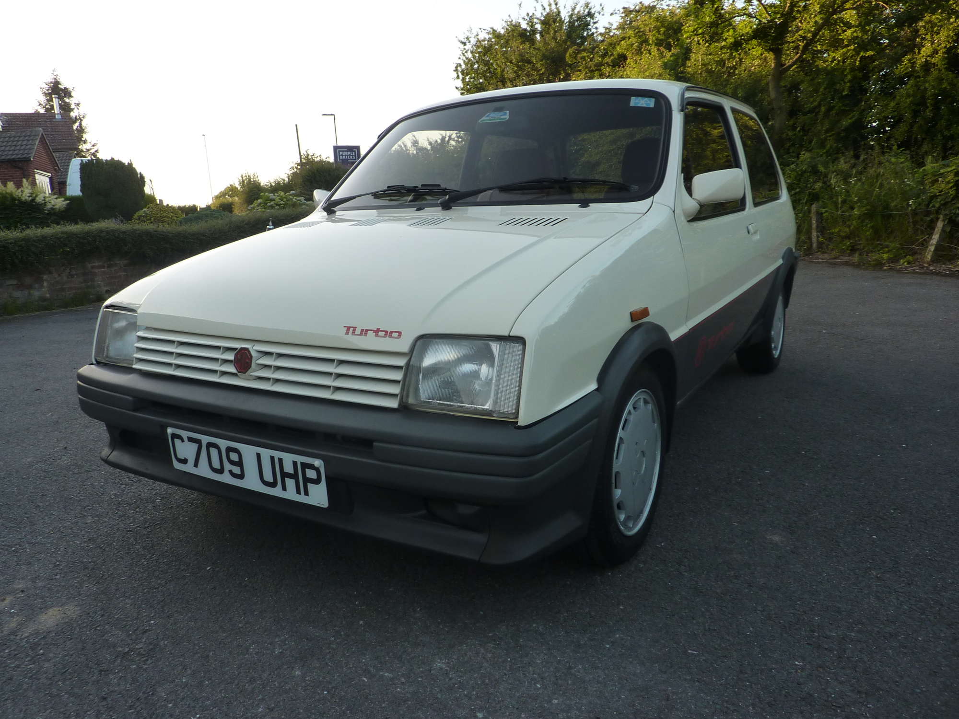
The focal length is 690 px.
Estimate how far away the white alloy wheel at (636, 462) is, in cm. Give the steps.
Edge pixels: (645, 388), (630, 535)
Physical span ≈ 39.0 cm
Span in the image = √((645 - 630)² + (535 - 388)²) = 148 px
Depth = focal length × physical span / span in the image = 690 × 39.0 / 148 = 181.8 cm
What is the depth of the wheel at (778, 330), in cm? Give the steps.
Edge pixels: (781, 295), (776, 365)
Physical span ≈ 37.6 cm
Span in the image = √((781 - 776)² + (365 - 295)²) = 70 px
Depth = focal length × physical span / span in the image = 690 × 37.6 / 70 = 370.6 cm
